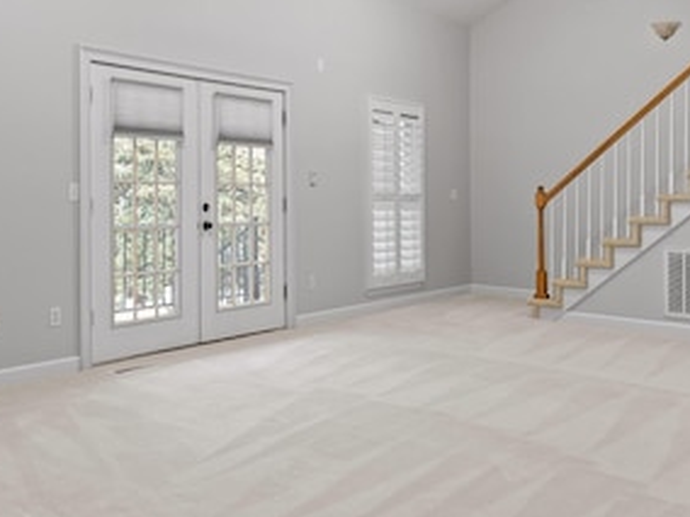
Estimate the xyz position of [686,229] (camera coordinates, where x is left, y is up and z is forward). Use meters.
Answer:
(-2.80, 0.26, 6.05)

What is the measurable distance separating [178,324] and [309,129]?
212cm

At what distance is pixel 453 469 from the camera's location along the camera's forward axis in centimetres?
308

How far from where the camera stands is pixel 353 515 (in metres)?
2.65

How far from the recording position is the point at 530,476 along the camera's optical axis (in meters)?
3.02

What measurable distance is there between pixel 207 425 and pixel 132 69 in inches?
104

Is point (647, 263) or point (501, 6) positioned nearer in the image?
point (647, 263)

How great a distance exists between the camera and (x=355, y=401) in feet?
13.3

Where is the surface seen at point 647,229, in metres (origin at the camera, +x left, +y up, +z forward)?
(-2.57, 0.27, 6.25)

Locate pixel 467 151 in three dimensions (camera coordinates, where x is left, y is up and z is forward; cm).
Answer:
(-140, 124, 825)

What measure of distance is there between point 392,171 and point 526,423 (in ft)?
12.9

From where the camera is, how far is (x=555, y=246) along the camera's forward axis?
24.5 ft

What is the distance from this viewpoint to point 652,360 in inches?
203

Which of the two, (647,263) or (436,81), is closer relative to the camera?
(647,263)

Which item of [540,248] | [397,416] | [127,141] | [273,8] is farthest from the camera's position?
[540,248]

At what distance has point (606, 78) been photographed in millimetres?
7303

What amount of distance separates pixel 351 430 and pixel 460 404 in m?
0.77

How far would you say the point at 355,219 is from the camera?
6.84m

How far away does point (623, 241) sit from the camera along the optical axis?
635 centimetres

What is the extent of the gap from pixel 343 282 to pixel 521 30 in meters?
3.52

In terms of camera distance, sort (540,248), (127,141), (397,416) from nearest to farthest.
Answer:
(397,416) → (127,141) → (540,248)

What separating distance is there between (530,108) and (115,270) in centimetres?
495

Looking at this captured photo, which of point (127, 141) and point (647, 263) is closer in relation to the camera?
point (127, 141)
